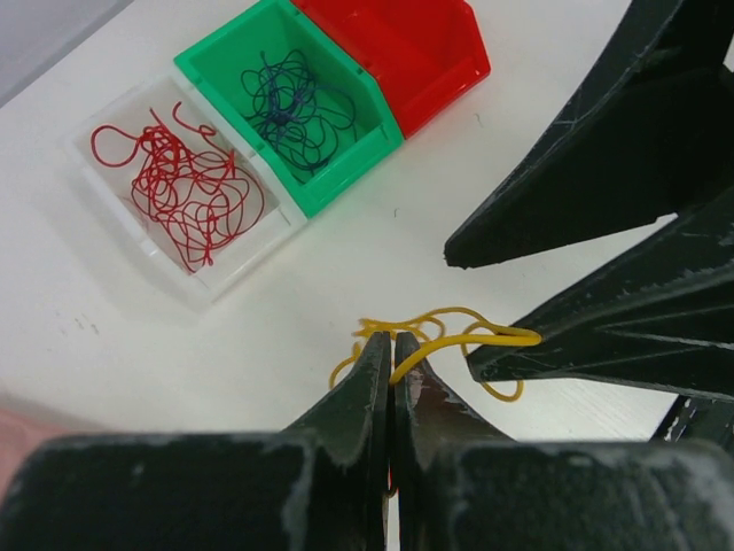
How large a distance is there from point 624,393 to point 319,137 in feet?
1.242

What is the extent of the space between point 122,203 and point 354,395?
15.40 inches

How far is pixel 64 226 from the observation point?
1.640ft

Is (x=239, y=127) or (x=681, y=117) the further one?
(x=239, y=127)

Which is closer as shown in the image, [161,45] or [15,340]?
[15,340]

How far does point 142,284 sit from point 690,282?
0.473m

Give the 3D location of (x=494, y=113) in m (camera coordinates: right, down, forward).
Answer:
(0.135, -0.170, 0.512)

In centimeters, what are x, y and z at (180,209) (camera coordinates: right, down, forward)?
(-17.5, -6.2, 48.1)

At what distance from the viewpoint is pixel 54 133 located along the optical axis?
53.2 centimetres

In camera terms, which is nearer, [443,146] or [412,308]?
[412,308]

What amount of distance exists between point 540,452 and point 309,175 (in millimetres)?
480

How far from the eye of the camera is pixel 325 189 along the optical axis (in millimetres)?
456

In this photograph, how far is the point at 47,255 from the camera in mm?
492

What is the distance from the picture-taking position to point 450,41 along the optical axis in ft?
1.627

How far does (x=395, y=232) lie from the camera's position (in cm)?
47.9

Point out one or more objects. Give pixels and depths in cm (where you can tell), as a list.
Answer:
- table (44,299): 47.9 cm
- green bin (341,172): 45.8 cm
- yellow cables (468,341)
- clear tray (221,276)

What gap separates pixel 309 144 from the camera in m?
0.504

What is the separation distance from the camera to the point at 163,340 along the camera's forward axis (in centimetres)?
46.2
